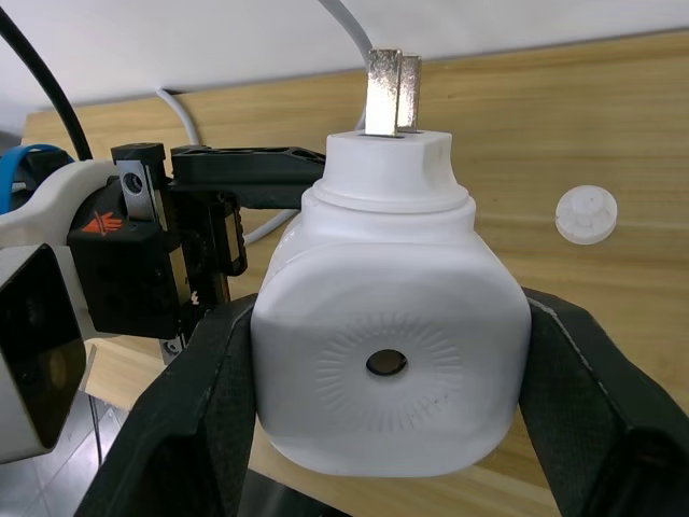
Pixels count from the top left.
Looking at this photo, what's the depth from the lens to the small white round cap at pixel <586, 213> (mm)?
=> 216 millimetres
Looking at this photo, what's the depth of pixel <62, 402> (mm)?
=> 108 millimetres
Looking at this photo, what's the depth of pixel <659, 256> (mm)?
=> 209 millimetres
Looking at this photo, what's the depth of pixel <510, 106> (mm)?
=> 253 millimetres
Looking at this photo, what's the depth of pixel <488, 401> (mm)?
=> 86 millimetres
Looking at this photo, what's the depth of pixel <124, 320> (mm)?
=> 132 millimetres
